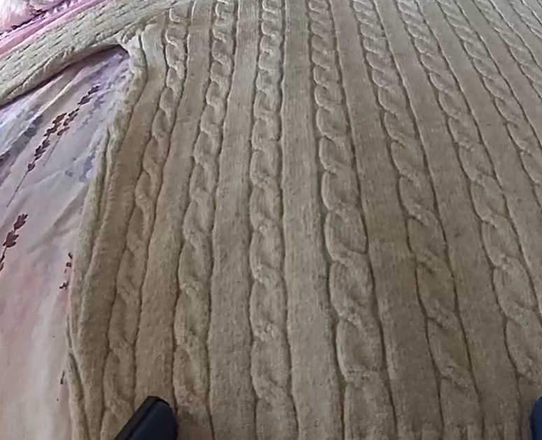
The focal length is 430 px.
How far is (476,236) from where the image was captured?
0.410ft

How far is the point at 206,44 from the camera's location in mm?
219

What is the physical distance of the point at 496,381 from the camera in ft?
0.32

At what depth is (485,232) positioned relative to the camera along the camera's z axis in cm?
12.6

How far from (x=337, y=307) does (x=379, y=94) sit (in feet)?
0.33

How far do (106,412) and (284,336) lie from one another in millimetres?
58

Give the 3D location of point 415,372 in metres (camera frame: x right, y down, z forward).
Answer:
(0.036, 0.038, 0.099)

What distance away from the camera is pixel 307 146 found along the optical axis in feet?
0.51

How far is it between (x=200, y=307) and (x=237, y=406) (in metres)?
0.03

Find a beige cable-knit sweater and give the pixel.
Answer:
[358,190]

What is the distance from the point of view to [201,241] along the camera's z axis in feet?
0.46

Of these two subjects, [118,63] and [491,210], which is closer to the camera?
[491,210]

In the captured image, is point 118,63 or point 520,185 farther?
point 118,63

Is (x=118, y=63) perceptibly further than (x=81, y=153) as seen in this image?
Yes

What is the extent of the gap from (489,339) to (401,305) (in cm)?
2.8

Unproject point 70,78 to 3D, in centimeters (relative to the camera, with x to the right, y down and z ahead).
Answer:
(-13.8, -9.8, 25.9)

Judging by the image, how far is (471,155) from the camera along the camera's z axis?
0.479 ft

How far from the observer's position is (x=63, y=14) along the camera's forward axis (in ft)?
1.20
